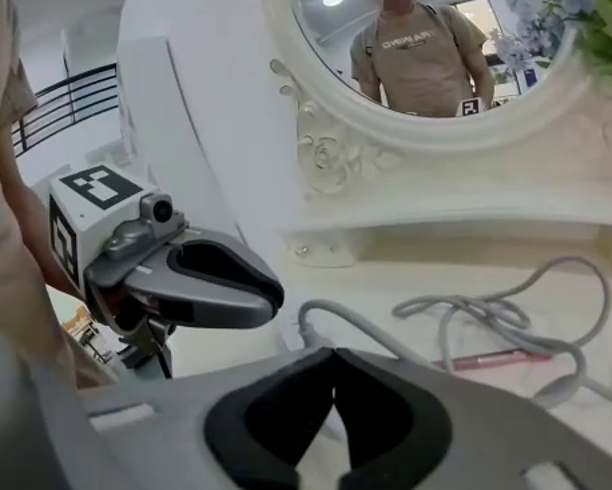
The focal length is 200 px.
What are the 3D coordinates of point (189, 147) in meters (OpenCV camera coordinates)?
(-0.560, -0.454, 0.853)

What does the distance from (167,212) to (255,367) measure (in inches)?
5.75

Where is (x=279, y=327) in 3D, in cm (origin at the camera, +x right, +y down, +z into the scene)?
(-4.0, 12.0, 28.2)

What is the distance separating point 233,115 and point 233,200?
40.5 centimetres

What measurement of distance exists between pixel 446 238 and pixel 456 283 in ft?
0.386

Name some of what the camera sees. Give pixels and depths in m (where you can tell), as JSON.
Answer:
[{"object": "thin pink stick", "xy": [501, 358], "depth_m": 0.109}, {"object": "cord", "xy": [509, 310]}, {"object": "ornate white mirror", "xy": [428, 30]}]

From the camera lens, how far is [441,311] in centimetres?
18.2

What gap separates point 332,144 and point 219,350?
40.6cm

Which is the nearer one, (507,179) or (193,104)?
(507,179)

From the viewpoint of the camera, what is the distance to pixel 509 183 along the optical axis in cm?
19.0

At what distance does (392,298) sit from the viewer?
0.240 m

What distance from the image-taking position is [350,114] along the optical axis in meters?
0.301

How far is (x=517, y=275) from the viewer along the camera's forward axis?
16.4 centimetres

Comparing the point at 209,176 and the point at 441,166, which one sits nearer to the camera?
the point at 441,166

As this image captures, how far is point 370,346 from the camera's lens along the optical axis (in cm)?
18.4

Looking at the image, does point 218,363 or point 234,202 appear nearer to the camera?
point 218,363

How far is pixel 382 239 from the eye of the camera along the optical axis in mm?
381

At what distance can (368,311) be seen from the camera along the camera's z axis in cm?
23.5
